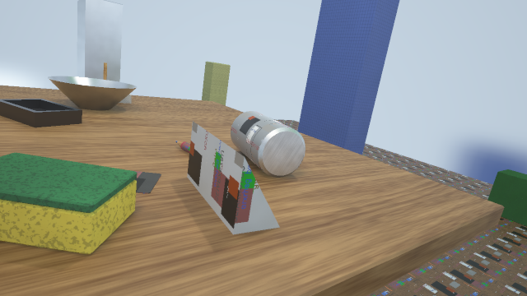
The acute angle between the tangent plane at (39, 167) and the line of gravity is 90 deg.
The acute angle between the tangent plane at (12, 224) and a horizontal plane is 90 deg.
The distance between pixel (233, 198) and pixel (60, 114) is 15 inches.
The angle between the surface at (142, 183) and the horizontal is 0 deg.
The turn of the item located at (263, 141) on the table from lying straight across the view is 67 deg.
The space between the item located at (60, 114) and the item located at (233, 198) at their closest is 10 inches.
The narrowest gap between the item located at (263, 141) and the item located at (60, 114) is 10 inches.
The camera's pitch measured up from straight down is 76 deg.
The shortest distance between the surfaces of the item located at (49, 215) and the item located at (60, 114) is 9 inches.
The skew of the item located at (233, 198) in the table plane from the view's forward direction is 32 deg.
